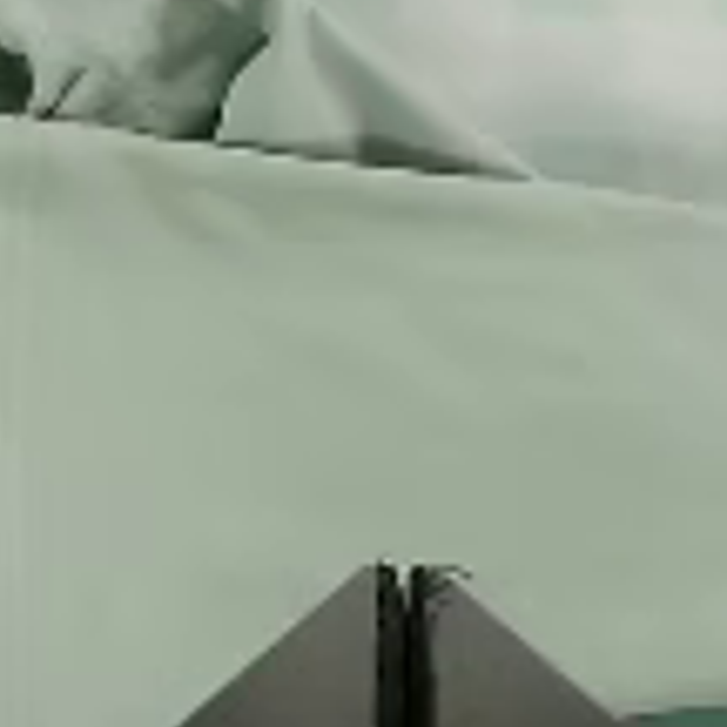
[request] Would you say the spot at <265, 3> lies more than 30 inches from where the camera is?
[reply] No.
[request] Would you say the spot at <676, 676> lies more than 8 inches from where the camera is?
[reply] Yes.
[request] Would you say the spot at <548, 629> lies more than 13 inches from where the camera is?
[reply] Yes.
[request] Would you say the spot at <50, 3> lies more than 8 inches from where the camera is?
[reply] Yes.
